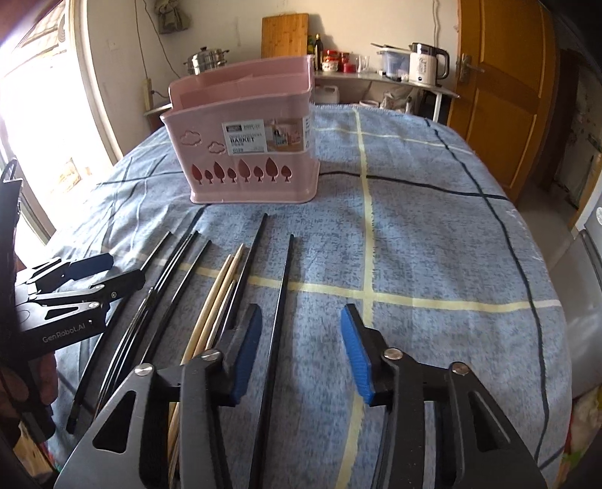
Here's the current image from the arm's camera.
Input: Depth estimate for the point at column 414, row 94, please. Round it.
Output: The camera is 107 cm from the point at column 414, row 94.
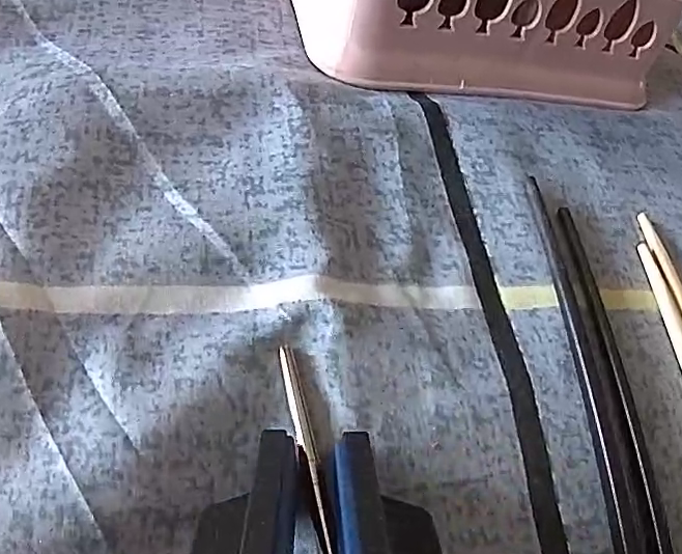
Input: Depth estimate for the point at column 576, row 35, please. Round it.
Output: The camera is 21 cm from the point at column 576, row 35.
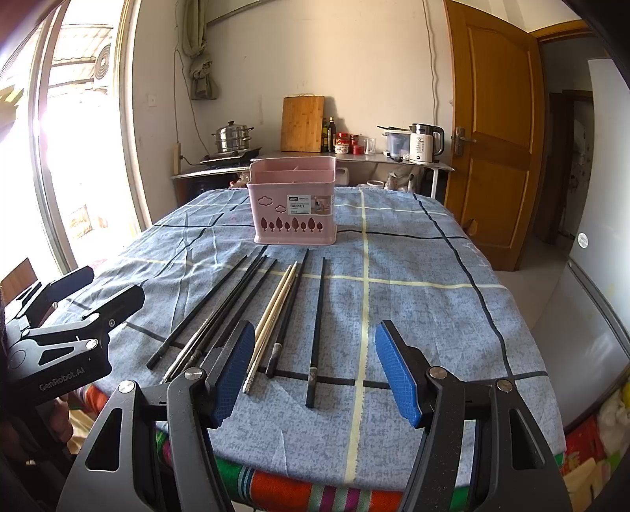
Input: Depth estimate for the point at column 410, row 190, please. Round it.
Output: The camera is 155 cm from the point at column 410, row 190.
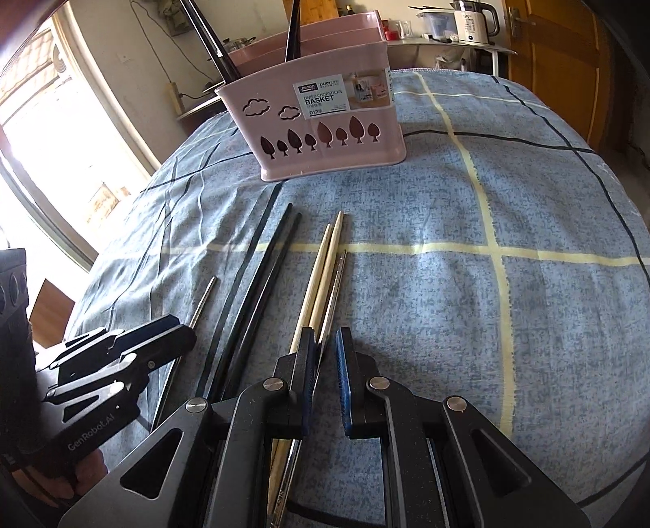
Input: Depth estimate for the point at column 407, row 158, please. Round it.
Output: The camera is 19 cm from the point at column 407, row 158.
